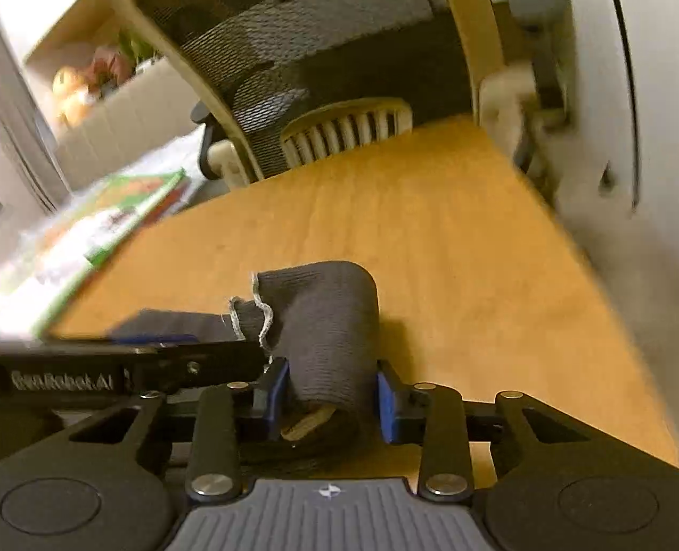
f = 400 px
the point at (436,238) z-depth	240 mm
the point at (519,132) camera distance	369 mm
est. distance the point at (380,6) to the point at (104,419)	442 mm
lens-to-point at (104,419) distance	73 mm
